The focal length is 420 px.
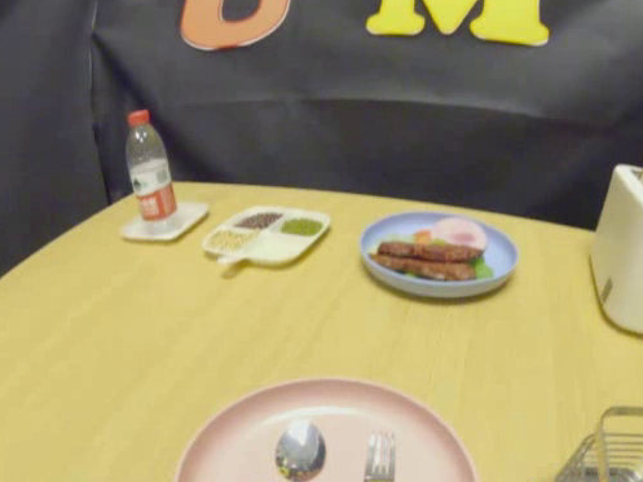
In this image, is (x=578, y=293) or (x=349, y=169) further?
(x=349, y=169)

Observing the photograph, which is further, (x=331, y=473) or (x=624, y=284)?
(x=624, y=284)

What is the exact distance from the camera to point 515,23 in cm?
60.3

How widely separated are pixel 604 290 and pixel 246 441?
41.7 centimetres

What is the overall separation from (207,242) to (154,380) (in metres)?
0.259

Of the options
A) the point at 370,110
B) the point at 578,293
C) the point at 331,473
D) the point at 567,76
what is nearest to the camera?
the point at 331,473

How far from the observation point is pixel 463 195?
764 mm

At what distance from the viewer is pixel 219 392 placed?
0.323 meters

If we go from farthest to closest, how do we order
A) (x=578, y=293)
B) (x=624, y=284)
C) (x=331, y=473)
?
(x=578, y=293), (x=624, y=284), (x=331, y=473)

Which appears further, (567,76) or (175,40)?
(175,40)

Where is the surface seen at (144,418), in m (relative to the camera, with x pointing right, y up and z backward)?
(-0.157, -0.156, -0.296)

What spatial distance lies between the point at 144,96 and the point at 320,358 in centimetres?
92.3

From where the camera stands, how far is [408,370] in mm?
335

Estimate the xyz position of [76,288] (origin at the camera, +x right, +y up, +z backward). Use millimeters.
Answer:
(-346, -54, -504)

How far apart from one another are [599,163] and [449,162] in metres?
0.285

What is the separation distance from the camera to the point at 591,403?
0.269 metres

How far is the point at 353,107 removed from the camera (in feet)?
2.552

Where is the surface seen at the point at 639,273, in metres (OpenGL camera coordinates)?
(0.315, -0.023, -0.330)

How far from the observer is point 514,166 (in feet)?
2.309

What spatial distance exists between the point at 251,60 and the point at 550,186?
26.67 inches

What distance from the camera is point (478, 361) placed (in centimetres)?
33.8

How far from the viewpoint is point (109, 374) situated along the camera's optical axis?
1.146 ft

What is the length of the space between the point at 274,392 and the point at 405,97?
2.143ft
